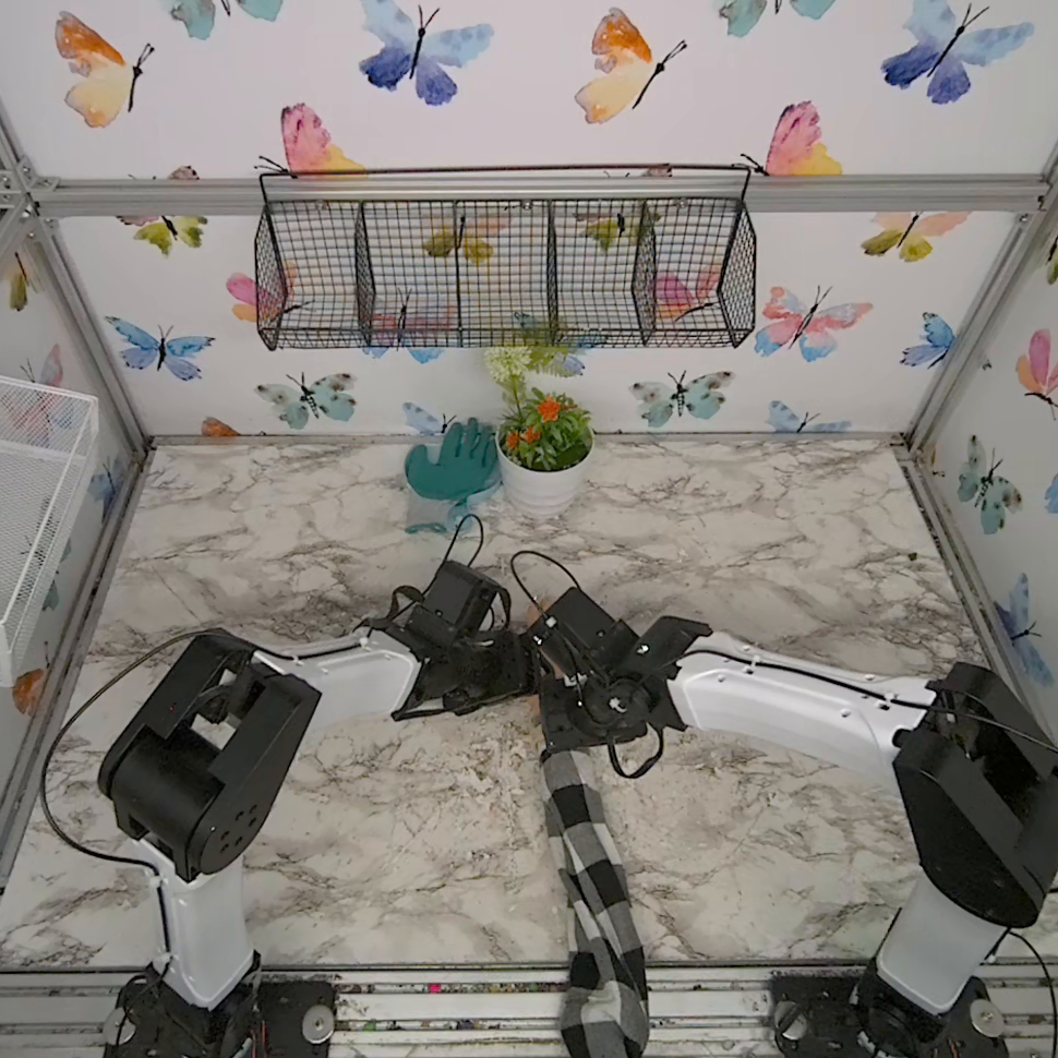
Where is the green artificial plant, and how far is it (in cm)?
(543, 430), 100.1 cm
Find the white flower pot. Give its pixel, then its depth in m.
(533, 491), 1.090 m
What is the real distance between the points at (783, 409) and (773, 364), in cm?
10.0
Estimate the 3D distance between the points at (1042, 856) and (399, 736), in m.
0.633
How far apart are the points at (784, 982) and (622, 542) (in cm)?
53.9
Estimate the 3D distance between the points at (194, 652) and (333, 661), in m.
0.105
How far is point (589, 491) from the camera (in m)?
1.175
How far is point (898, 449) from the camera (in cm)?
125.3
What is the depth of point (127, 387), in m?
1.192
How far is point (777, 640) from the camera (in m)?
1.024
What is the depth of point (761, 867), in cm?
84.9
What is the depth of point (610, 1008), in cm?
69.9
